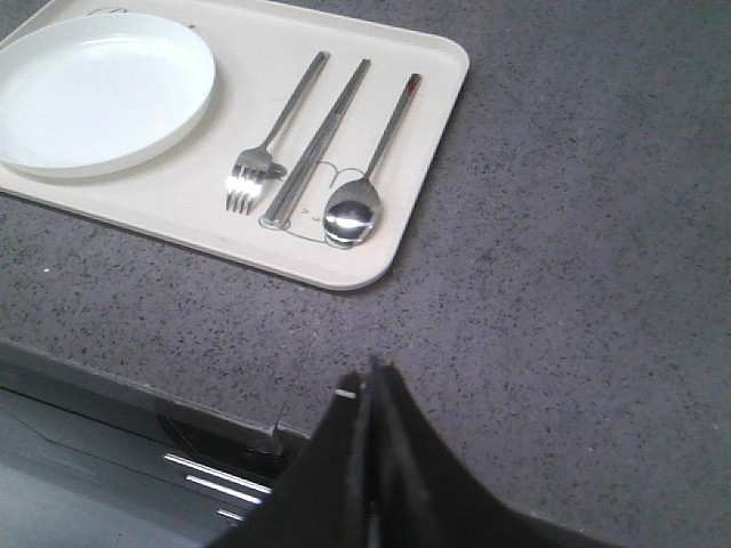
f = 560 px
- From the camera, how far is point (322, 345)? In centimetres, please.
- about 32.9 cm
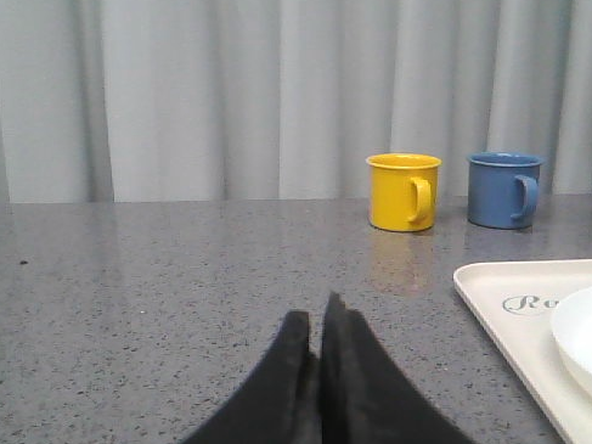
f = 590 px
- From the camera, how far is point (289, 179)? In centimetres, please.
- about 76.3 cm
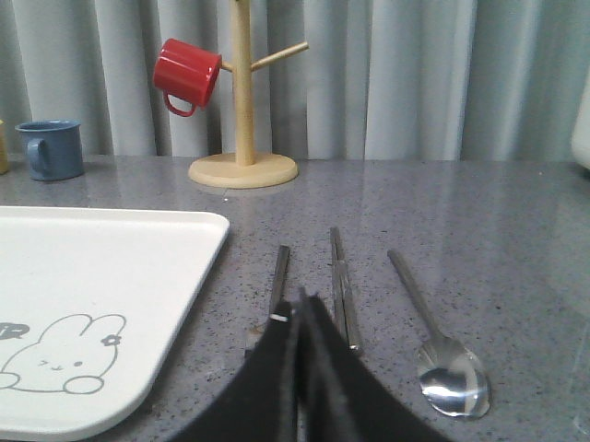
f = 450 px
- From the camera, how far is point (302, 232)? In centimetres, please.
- about 42.9 cm
